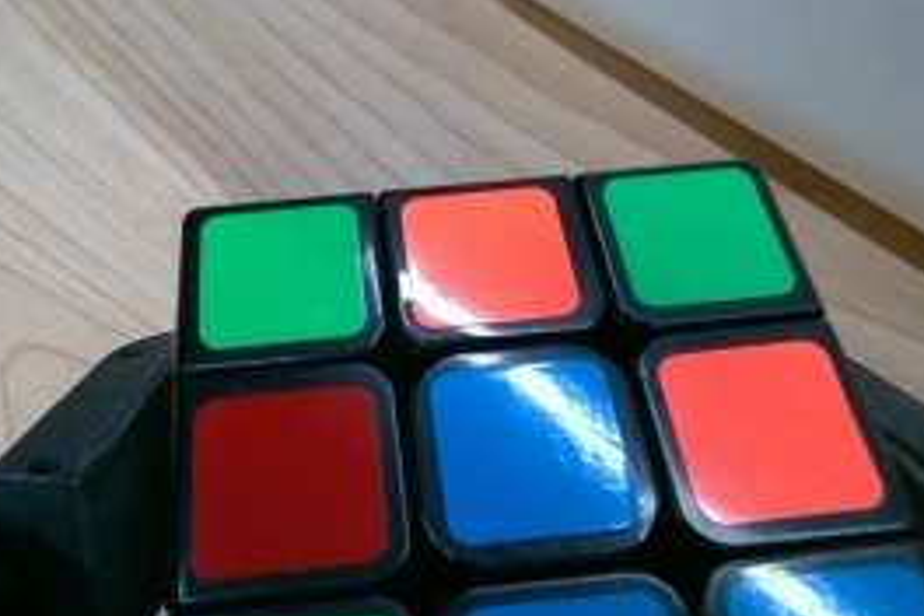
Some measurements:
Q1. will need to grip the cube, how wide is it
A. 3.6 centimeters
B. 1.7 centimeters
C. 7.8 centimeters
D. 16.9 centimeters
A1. B. 1.7 centimeters

